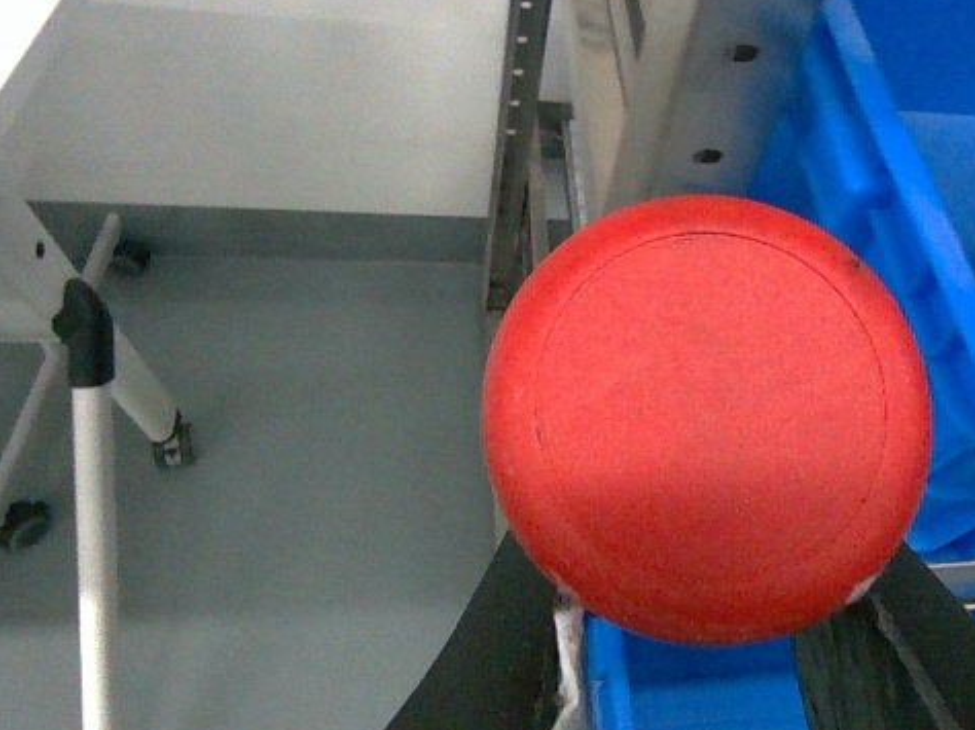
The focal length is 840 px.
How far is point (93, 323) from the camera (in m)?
0.81
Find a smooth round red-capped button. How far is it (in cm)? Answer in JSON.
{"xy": [708, 406], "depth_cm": 6.6}
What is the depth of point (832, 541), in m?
0.07
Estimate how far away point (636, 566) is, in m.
0.06
